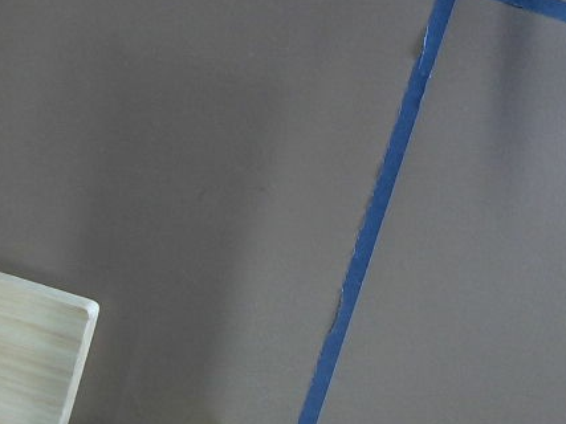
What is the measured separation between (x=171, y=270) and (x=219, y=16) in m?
0.141

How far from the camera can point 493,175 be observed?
1.073 ft

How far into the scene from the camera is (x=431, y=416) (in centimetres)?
34.6

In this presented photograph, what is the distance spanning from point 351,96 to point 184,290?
14.0 centimetres

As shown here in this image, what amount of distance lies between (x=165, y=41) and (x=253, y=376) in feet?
0.623

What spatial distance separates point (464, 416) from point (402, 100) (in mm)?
179

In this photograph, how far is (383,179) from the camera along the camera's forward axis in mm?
331

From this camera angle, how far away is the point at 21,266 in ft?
1.136

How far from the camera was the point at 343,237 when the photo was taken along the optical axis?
33.6cm

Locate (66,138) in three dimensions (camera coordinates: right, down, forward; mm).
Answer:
(-117, -40, 336)

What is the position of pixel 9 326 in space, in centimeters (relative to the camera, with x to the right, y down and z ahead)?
(-14.6, 6.1, 34.1)

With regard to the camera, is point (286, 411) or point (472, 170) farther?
point (286, 411)

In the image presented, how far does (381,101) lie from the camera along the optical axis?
1.067ft

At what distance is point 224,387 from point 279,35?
19.6cm

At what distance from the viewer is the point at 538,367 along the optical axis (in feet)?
1.113

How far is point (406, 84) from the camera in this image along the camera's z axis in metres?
0.323

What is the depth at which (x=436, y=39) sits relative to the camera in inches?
12.57

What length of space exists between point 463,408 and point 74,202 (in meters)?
0.243

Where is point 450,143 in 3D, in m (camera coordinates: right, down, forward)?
(0.090, -0.037, 0.326)
